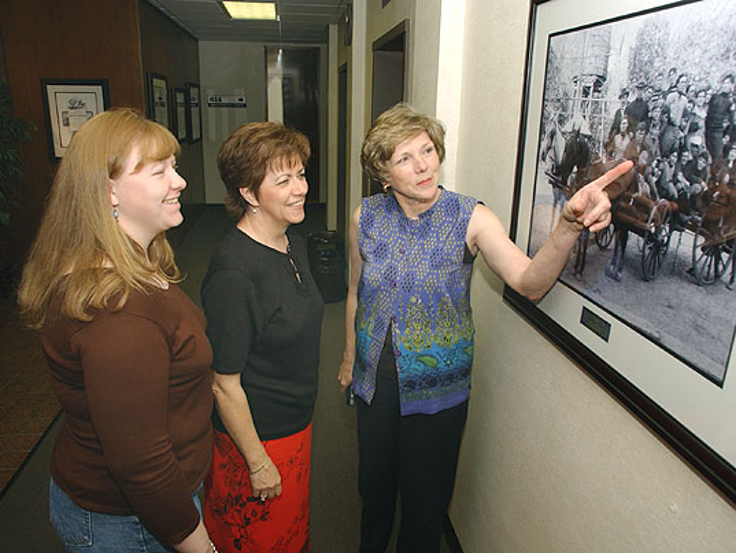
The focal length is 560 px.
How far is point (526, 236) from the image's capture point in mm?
1479

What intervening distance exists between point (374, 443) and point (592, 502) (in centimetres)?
75

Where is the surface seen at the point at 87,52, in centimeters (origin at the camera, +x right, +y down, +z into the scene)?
(-272, -216, 550)

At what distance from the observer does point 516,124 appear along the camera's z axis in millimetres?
1559

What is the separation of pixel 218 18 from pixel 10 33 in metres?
2.42

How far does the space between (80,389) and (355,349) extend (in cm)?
97

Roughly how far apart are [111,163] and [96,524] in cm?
72

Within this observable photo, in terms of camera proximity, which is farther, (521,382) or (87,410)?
(521,382)

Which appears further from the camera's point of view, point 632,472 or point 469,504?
point 469,504

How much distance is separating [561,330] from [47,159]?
570 centimetres

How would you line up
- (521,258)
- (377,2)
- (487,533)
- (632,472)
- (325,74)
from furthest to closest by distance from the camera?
(325,74) → (377,2) → (487,533) → (521,258) → (632,472)

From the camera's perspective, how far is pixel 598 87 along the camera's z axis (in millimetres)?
1105

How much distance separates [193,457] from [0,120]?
4.71 m

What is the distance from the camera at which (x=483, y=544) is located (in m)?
1.91

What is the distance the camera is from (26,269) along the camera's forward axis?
3.89ft

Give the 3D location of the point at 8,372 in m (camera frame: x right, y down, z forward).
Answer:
(-2.34, 0.62, 3.70)

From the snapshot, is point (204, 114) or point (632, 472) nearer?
point (632, 472)

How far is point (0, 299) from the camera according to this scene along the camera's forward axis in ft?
16.7

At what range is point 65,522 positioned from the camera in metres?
1.18

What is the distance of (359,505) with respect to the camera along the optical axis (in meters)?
2.49

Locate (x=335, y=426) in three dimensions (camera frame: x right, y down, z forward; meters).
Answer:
(-0.18, 0.83, 3.13)

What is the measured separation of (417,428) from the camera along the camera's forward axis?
172 cm

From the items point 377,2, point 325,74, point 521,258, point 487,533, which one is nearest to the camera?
point 521,258
